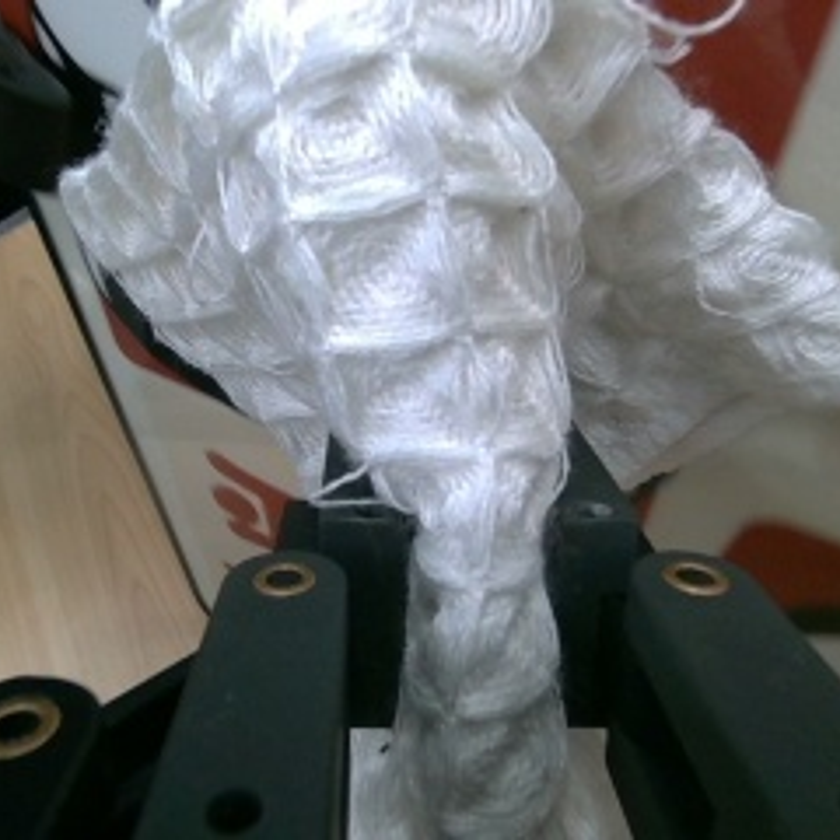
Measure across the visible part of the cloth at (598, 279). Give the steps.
Real size ≈ 6.6 cm
Edge pixels: (290, 453), (766, 185)
Size in pixels = √((766 − 290)² + (453 − 185)²) = 546 px
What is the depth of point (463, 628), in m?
0.075
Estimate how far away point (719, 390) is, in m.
0.090
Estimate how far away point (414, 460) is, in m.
0.076
